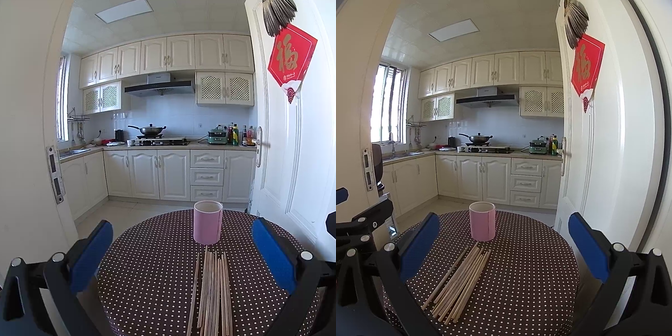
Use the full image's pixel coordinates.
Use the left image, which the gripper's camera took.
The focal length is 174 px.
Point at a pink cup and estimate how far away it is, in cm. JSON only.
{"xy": [207, 222], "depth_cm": 44.0}
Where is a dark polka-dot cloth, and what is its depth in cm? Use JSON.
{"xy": [147, 279], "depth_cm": 34.2}
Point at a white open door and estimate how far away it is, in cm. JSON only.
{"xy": [294, 138], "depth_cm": 59.5}
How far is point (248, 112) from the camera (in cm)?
221.4
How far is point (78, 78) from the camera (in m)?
2.02
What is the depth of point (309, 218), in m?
0.49
